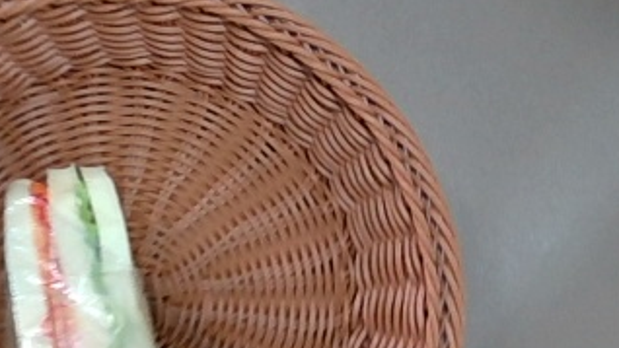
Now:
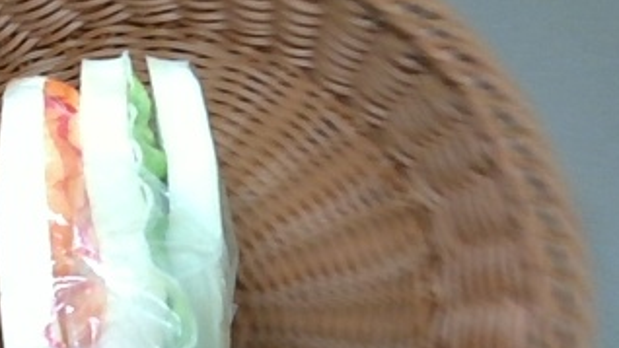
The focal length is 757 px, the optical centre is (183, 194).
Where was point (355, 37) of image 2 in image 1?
[288, 83]
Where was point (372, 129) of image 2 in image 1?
[302, 150]
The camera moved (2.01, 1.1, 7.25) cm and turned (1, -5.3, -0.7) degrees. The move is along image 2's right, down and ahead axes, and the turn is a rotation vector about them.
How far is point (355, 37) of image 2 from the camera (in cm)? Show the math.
Same point in image 1: (288, 83)
Lens distortion: small
With the camera's turn undone = (288, 83) rotated by (-1, 5.3, 0.7) degrees = (361, 96)
Shift in y = 96 − 37 = 59 px
Pixels from centre = 96 − 194 = -98 px
Depth = (focal length × move down − pixels from centre × move ahead) ÷ shift = (757 × 1.1 − (-98) × 7.25) ÷ 59 = (832.7 − (-710.5)) ÷ 59 = 1543.2 ÷ 59 = 26.2 cm
